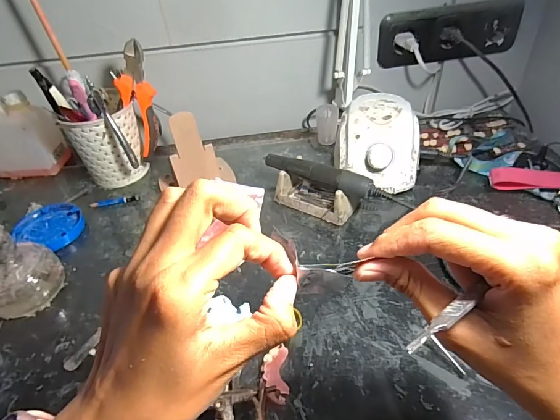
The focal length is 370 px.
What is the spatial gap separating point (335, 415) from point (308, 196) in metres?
0.257

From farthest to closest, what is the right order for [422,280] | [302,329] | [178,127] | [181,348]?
1. [178,127]
2. [302,329]
3. [422,280]
4. [181,348]

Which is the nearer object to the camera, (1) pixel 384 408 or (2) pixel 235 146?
(1) pixel 384 408

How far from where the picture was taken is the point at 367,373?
321 mm

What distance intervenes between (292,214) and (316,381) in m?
0.214

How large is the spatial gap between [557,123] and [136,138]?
626 mm

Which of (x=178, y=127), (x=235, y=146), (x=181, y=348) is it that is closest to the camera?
(x=181, y=348)

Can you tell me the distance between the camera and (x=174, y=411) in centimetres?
16.4

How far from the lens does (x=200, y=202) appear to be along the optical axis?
168 millimetres

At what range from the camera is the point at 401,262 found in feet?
0.627

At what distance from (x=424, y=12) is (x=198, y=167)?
1.306ft

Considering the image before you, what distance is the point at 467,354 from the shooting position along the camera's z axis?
175 mm

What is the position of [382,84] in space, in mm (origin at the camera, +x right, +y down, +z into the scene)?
(172, -212, 630)

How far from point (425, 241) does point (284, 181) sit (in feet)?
1.037

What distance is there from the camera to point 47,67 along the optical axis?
1.790 feet

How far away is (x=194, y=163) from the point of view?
19.60 inches

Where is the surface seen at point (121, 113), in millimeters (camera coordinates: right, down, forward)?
(-207, -126, 486)

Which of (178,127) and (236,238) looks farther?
(178,127)

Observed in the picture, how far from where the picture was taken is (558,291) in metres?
0.154

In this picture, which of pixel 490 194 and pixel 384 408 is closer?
pixel 384 408

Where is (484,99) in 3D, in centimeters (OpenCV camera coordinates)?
(34.3, -18.5, 62.5)

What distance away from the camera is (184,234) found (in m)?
0.166

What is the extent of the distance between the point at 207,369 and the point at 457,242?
0.126 metres
